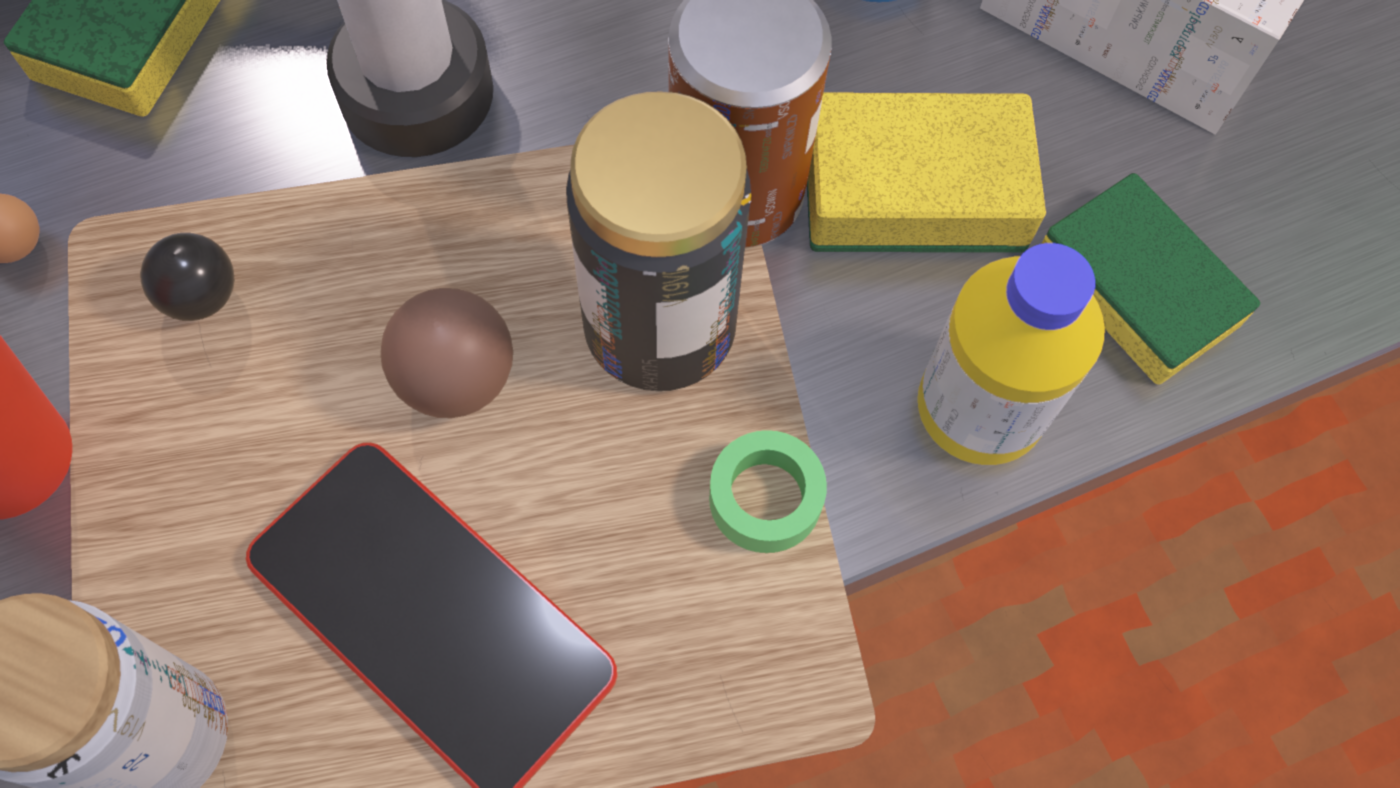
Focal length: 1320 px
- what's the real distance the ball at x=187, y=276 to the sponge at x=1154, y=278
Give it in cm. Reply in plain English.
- Best guess: 43.2 cm.
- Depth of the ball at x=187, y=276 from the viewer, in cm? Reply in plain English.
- 57.8 cm, roughly.
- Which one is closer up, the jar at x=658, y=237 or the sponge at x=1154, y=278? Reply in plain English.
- It looks like the jar is nearer.
